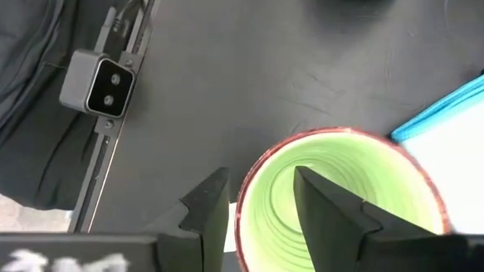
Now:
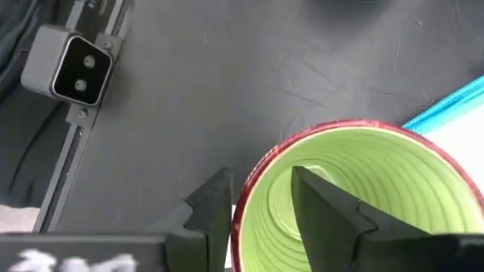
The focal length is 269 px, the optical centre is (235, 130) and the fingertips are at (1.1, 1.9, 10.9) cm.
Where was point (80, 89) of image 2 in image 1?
[108, 103]
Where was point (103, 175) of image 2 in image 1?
[128, 178]
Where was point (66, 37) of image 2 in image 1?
[97, 60]
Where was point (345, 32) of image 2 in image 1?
[344, 44]
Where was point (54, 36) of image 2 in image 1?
[86, 60]
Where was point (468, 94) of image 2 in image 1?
[456, 100]
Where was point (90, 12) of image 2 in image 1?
[115, 35]
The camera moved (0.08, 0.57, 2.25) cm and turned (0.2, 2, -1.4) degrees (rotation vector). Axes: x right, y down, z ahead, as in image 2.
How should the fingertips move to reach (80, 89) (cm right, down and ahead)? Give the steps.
In image 1: (108, 103)
Lens distortion: small
Without the rotation = (108, 103) rotated by (-0.2, -2, 1.4) degrees = (97, 100)
Disparity in x = 97 - 80 = 17 px
Pixels from centre = 97 - 235 = -138 px
Depth = (focal length * move right - pixels from centre * move ahead) / disparity = (269 * 0.08 - (-138) * 2.25) / 17 = (21.52 - (-310.5)) / 17 = 332.02 / 17 = 19.5 cm
Right of the camera ~ -11.4 cm
Down from the camera ~ -3.0 cm
Offset = (right, down, depth) - fingertips = (-11.4, -3.0, 19.5) - (1.1, 1.9, 10.9) = (-12.5, -4.9, 8.6) cm
Would the fingertips close on that exact spot? no
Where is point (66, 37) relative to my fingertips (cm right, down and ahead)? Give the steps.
In image 1: (97, 60)
Lens distortion: small
Without the rotation = (97, 60) rotated by (-0.2, -2, 1.4) degrees = (87, 56)
Disparity in x = 87 - 66 = 21 px
Pixels from centre = 87 - 235 = -148 px
Depth = (focal length * move right - pixels from centre * move ahead) / disparity = (269 * 0.08 - (-148) * 2.25) / 21 = (21.52 - (-333)) / 21 = 354.52 / 21 = 16.9 cm
Right of the camera = (x - centre x) * depth / focal length = (66 - 235) * 16.9 / 269 = -10.6 cm
Down from the camera = (y - centre y) * depth / focal length = (37 - 130) * 16.9 / 269 = -5.8 cm
Offset = (right, down, depth) - fingertips = (-10.6, -5.8, 16.9) - (1.1, 1.9, 10.9) = (-11.7, -7.7, 6.0) cm
Would the fingertips close on that exact spot? no
